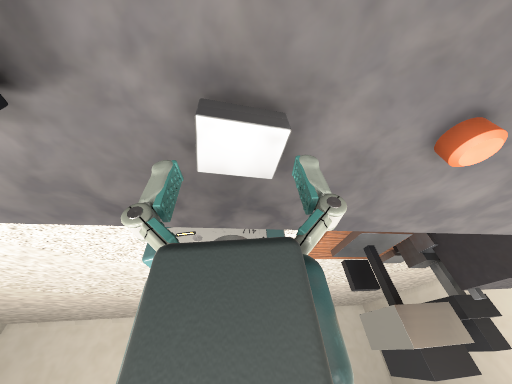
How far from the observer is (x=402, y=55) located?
0.12 meters

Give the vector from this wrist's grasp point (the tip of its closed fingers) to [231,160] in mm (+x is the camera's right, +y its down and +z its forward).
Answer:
(-7, -7, 20)

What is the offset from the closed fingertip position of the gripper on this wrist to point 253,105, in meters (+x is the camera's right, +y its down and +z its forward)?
(0.010, -0.045, 0.014)

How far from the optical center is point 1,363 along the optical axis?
444.5 centimetres

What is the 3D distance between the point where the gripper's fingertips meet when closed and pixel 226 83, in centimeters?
5.4

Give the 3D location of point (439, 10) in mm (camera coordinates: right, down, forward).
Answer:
(98, -97, 101)

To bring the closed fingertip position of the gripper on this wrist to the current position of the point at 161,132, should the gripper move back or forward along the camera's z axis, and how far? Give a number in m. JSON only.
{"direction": "forward", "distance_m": 0.025}

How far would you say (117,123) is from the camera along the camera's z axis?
0.446 ft

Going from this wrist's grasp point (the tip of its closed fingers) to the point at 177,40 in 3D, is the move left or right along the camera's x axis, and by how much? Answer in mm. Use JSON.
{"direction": "left", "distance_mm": 31}

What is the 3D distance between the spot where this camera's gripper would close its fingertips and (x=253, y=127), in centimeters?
2.7

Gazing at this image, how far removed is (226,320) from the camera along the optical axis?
0.03 meters

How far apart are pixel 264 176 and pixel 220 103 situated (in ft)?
0.20

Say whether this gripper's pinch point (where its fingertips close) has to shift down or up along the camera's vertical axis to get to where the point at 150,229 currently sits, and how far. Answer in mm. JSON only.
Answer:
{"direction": "down", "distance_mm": 32}

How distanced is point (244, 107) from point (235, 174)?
0.05 metres

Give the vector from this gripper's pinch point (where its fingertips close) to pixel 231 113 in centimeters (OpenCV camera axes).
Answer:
(-0.4, -3.4, 0.2)

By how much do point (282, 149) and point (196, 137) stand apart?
0.193ft

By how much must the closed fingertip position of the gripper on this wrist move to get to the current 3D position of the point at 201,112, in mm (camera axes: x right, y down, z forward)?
(-21, -32, -5)

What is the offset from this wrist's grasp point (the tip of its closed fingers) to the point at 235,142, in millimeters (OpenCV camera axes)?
(-2, -17, 8)

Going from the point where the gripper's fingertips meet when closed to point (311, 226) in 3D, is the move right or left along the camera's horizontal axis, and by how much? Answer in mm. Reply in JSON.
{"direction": "right", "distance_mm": 36}

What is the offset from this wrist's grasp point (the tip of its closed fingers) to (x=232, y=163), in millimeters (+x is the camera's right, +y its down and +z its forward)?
(-6, -5, 22)
